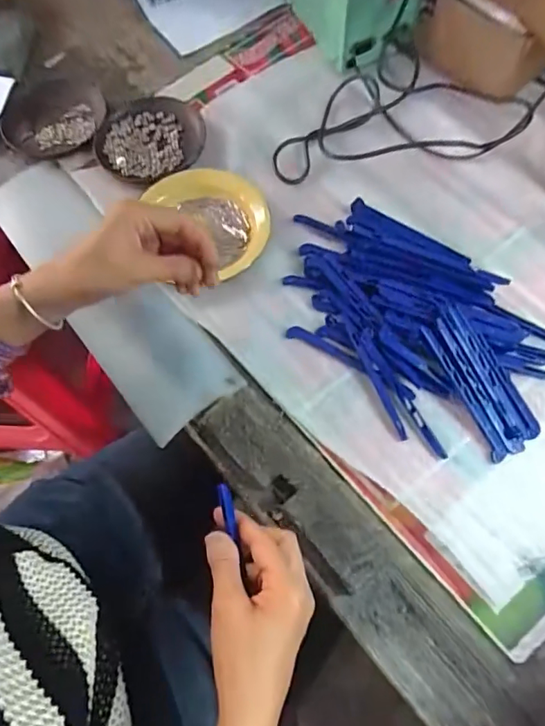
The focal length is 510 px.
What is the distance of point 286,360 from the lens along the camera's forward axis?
0.451 meters

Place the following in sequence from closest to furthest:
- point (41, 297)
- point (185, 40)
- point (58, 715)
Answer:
point (58, 715)
point (41, 297)
point (185, 40)

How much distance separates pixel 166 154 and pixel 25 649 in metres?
0.467

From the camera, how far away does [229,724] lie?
0.288 m

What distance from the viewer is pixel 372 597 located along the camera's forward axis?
1.240ft

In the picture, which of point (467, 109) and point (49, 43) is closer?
point (467, 109)

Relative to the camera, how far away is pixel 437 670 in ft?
1.174

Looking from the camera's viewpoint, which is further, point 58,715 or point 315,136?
point 315,136

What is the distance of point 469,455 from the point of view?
42.1cm

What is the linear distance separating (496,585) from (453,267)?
0.871 feet

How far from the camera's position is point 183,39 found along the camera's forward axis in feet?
2.406

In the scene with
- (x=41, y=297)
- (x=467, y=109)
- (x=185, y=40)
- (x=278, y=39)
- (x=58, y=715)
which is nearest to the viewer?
(x=58, y=715)

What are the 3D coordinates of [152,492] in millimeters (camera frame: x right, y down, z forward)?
(-145, 157, 604)

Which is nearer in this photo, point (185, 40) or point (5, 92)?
point (5, 92)

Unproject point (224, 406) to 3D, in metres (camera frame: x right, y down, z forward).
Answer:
(-0.040, 0.036, 0.422)

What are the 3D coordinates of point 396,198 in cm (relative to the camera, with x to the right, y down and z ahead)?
(12.2, -16.3, 52.1)

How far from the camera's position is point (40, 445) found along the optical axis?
0.956 metres

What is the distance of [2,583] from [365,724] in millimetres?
790

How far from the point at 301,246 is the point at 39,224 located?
280 mm

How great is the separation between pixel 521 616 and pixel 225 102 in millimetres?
569

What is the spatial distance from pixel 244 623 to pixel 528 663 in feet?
0.680

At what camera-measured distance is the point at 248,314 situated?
471 millimetres

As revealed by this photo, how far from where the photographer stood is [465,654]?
0.362 meters
